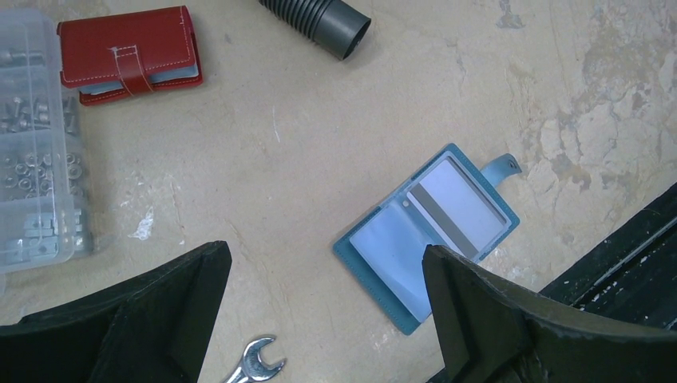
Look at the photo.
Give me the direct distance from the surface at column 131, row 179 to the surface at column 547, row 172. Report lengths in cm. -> about 40 cm
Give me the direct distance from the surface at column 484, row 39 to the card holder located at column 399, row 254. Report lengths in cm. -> about 25 cm
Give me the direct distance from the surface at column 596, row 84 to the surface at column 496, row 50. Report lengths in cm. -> about 12 cm
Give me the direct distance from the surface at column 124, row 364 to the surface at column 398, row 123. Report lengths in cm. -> about 30 cm
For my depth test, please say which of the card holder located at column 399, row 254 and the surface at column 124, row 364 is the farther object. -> the card holder located at column 399, row 254
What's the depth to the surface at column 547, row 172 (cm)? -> about 35 cm
